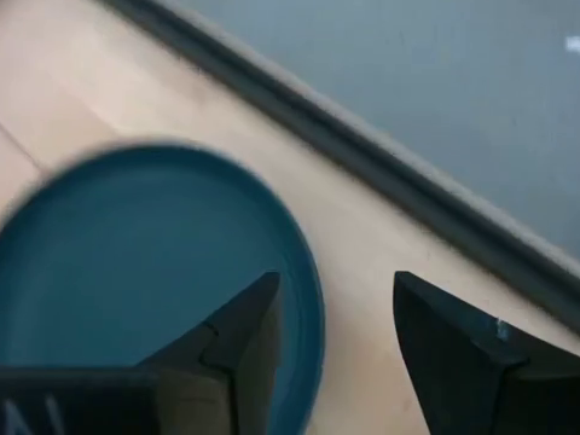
How far off is pixel x=100, y=300 from pixel x=434, y=359, in cm?
17.9
Measure pixel x=244, y=402 to pixel x=574, y=236, straight line. I need it in cm.
16.6
Which one's further back, pixel x=574, y=236 or pixel x=100, y=300?
pixel x=100, y=300
Which one is closer up, pixel x=167, y=202 or pixel x=434, y=359?
pixel x=434, y=359
